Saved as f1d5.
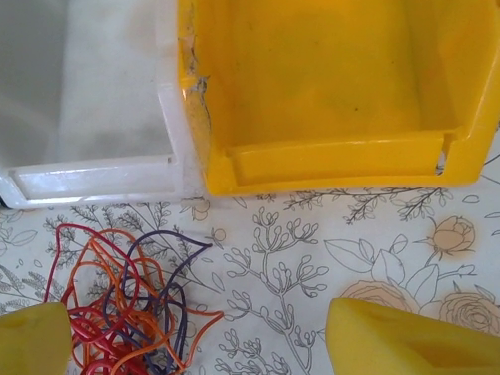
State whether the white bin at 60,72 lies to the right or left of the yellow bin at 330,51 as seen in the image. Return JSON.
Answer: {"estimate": "left"}
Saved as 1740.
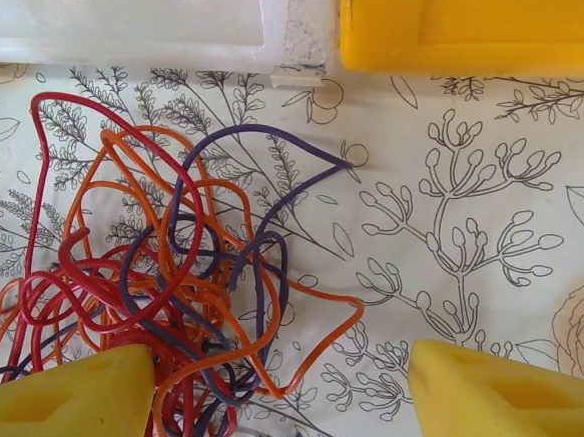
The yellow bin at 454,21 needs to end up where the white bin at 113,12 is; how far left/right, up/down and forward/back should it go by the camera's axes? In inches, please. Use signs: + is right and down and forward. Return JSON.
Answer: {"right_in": -2.9, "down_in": -0.4, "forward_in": 0.6}
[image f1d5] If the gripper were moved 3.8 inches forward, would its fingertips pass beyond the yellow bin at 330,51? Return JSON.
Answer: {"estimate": false}
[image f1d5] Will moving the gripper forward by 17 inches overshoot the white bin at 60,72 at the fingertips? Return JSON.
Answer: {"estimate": true}
